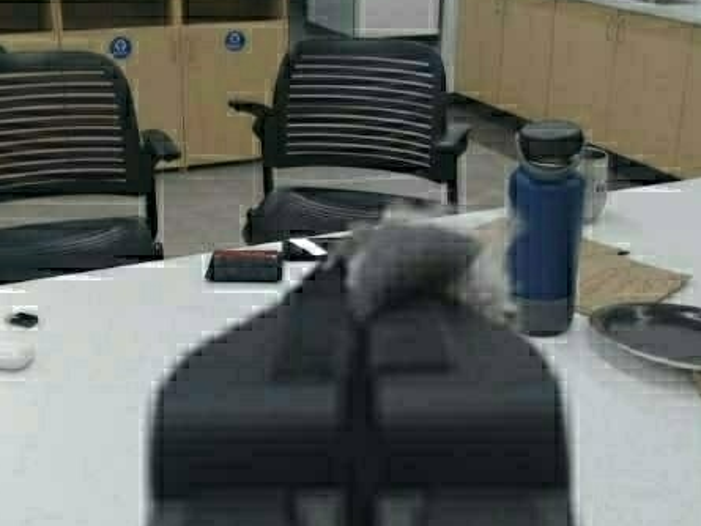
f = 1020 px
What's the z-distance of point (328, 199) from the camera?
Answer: 2.423 meters
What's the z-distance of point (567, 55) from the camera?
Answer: 4.303 meters
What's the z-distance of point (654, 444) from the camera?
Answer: 0.937 meters
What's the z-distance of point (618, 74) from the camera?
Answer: 4.080 meters
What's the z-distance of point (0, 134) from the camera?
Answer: 2.126 meters
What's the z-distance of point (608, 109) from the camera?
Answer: 4.168 meters
